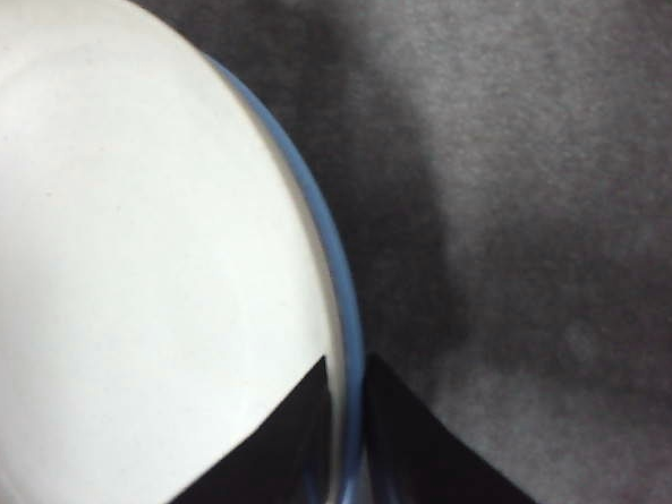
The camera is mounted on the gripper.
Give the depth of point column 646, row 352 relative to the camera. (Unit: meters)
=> 0.114 m
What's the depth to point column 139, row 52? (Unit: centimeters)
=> 14.9 cm
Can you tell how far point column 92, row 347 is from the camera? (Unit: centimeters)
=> 17.8 cm
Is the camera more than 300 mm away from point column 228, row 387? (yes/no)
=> No
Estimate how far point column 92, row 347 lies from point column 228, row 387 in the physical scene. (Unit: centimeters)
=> 5.7 cm
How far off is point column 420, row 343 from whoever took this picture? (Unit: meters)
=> 0.137 m
